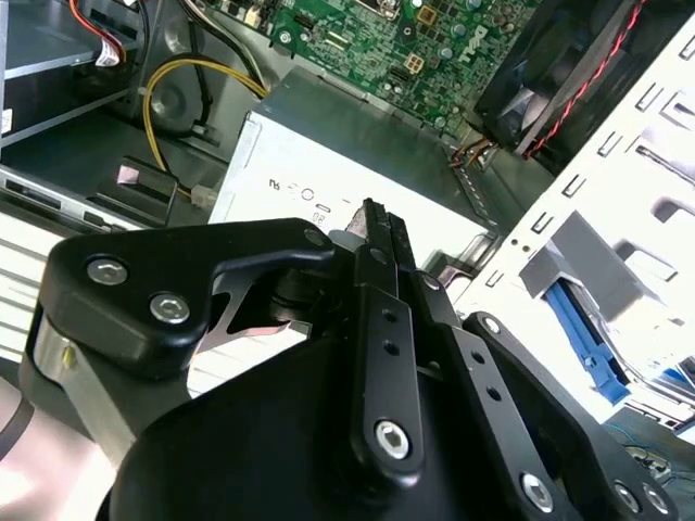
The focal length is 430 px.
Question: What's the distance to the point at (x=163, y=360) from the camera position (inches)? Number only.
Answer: 2.7

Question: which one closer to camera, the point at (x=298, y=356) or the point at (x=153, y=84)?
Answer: point at (x=298, y=356)

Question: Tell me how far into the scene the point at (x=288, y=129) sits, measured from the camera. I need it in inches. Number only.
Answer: 7.9

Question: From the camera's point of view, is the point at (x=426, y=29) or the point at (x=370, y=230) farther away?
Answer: point at (x=426, y=29)

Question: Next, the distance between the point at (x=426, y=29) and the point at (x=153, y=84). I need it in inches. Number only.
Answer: 7.5

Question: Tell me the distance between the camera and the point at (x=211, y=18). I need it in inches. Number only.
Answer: 11.9

